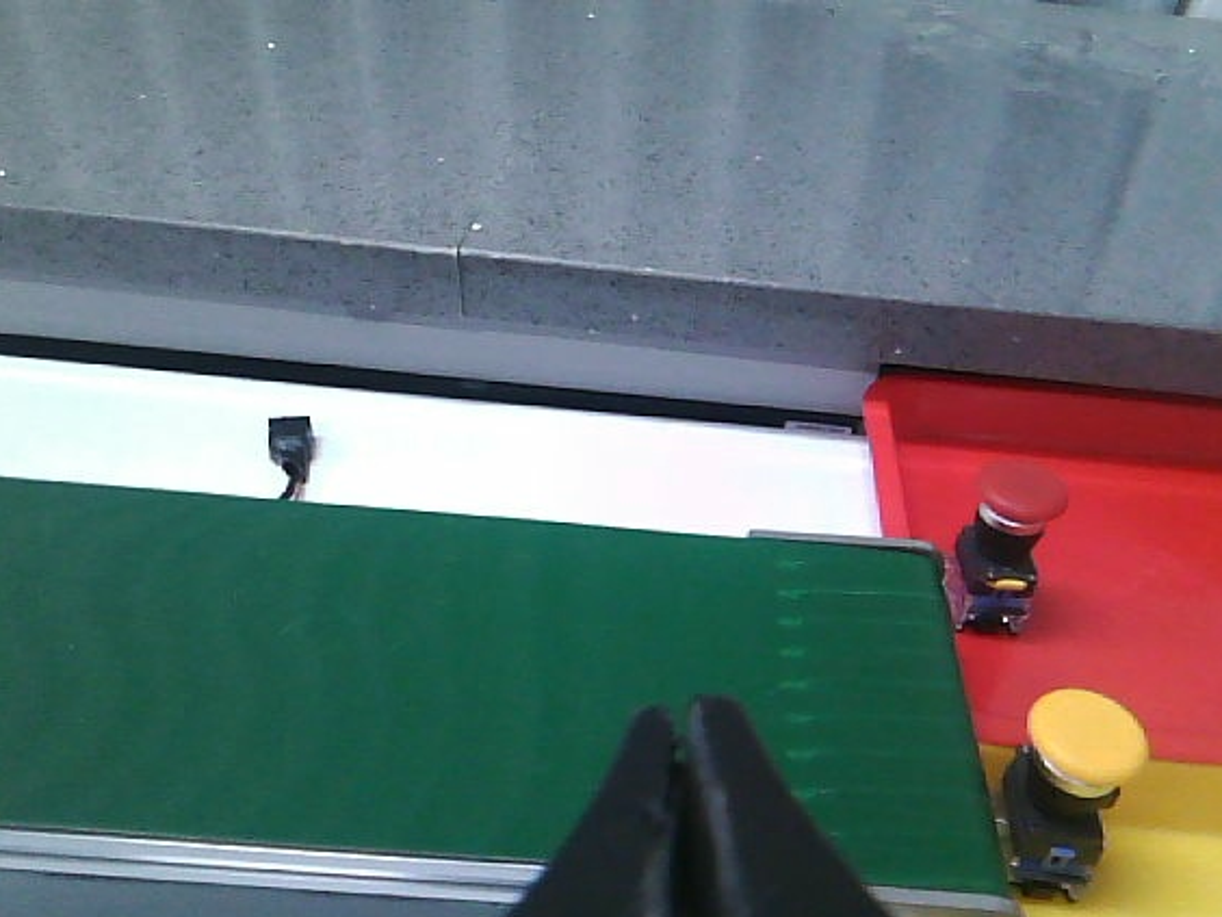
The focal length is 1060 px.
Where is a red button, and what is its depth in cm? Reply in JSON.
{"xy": [1025, 493], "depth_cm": 44.7}
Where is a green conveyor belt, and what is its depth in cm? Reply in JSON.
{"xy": [232, 670], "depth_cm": 35.4}
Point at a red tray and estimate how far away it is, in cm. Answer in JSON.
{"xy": [1210, 564], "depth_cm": 53.5}
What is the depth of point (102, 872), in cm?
31.2
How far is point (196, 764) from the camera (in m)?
0.326
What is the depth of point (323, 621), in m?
0.373
